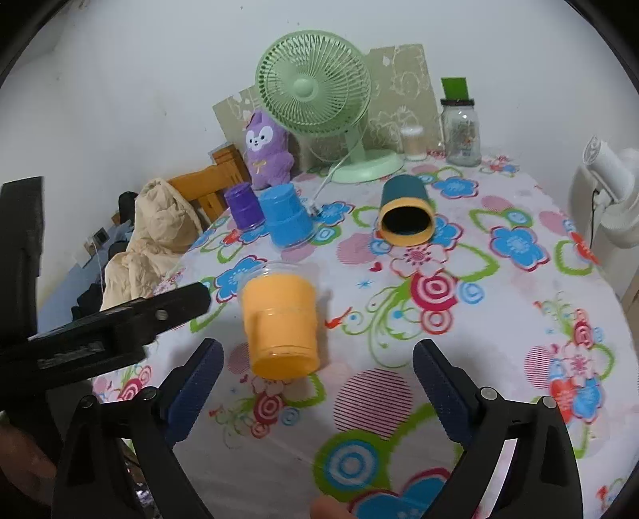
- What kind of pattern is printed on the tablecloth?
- Colourful flowers and swirls
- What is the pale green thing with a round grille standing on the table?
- A fan
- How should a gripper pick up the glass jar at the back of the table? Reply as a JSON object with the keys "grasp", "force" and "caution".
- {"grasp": "close the jaws around the sides of the jar's body", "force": "gentle but firm", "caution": "glass can break, so avoid knocking it and keep it upright"}
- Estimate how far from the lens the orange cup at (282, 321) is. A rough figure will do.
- From the viewpoint of this photo, the orange cup at (282, 321) is 7 inches away.
